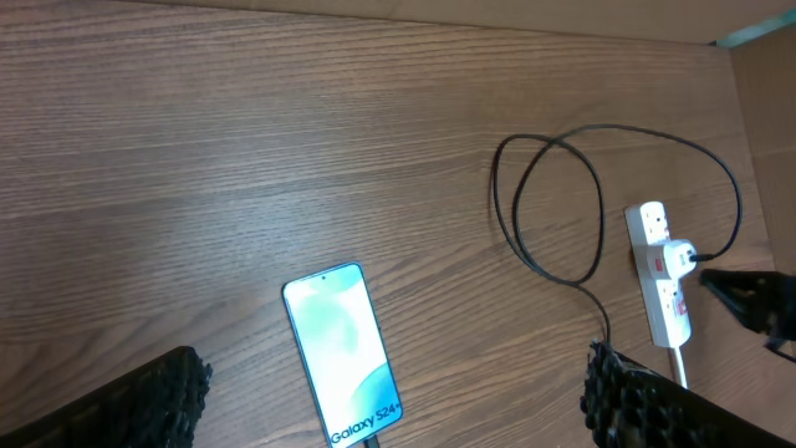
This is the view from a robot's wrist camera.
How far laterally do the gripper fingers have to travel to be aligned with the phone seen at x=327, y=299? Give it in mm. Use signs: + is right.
-64

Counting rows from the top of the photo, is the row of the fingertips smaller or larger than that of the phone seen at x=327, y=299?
larger

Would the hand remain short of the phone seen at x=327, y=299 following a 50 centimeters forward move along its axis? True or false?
false

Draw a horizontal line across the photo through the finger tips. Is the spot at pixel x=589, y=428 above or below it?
below

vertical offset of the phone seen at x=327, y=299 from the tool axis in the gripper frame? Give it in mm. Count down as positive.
150

